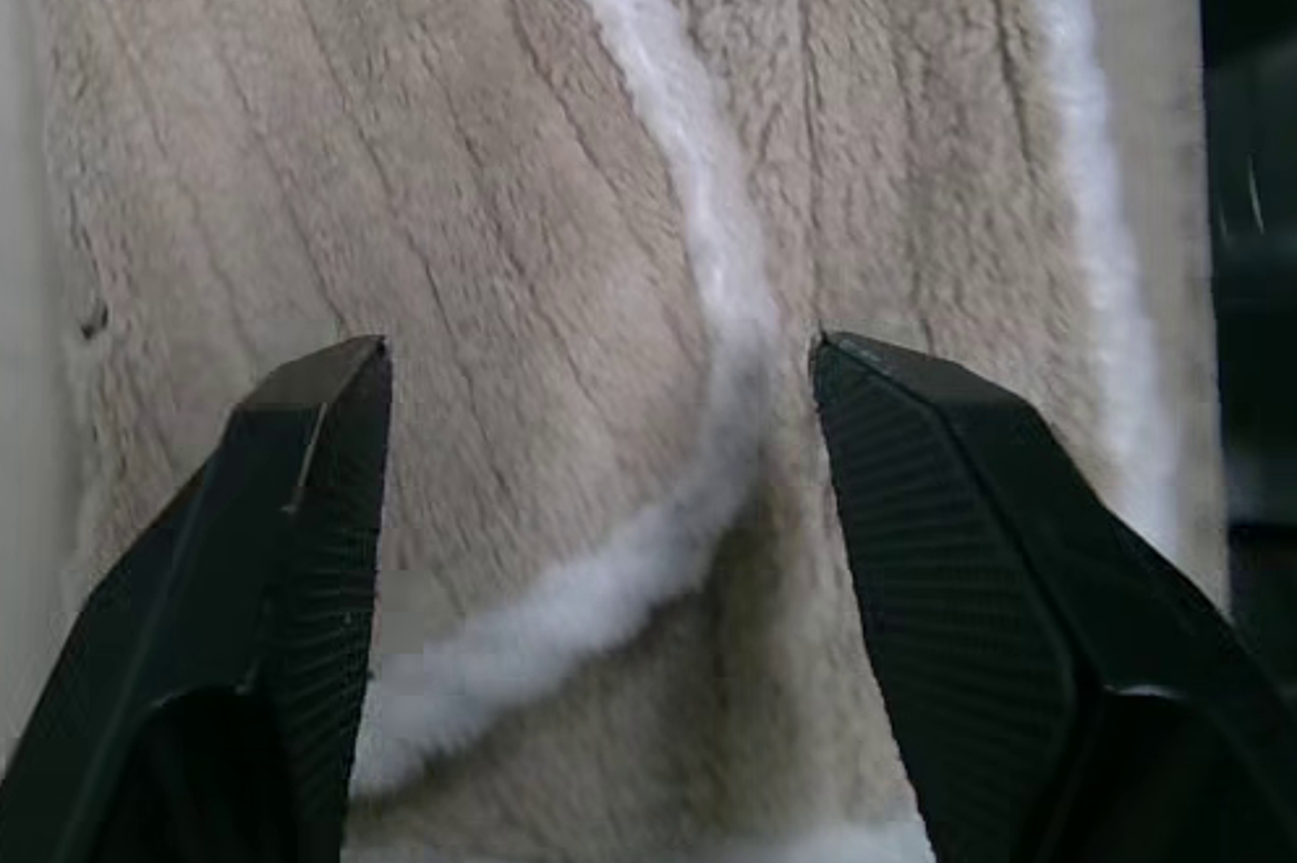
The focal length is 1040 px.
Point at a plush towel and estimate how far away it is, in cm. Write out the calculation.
Pixel: (532, 43)
Edges: (64, 277), (1206, 277)
Size in pixels = 1206 - 64 = 1142 px
Real size ~ 13.0 cm
Depth = focal length * real size / size in pixels = 1040 * 13.0 / 1142 = 11.8 cm
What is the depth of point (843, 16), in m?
0.116
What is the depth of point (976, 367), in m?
0.105
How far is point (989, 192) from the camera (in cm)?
11.0
